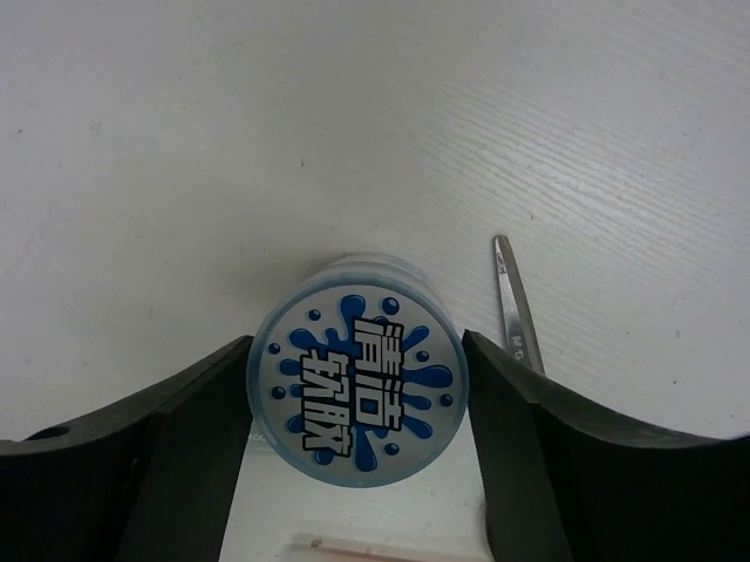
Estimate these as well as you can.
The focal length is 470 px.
Q: Straight-line distance, gripper fingertips to the blue-and-white roll at <358, 392>? Round it.
A: 2 cm
Q: Along the approach axis only, how far from the fingertips to the scissors at <516, 309>?
a) 16 cm b) 4 cm c) 2 cm d) 7 cm
A: b
Q: My fingers vs the scissors at <516, 309>: how far apart, left to right?
a) left: 6 cm b) right: 6 cm
A: b
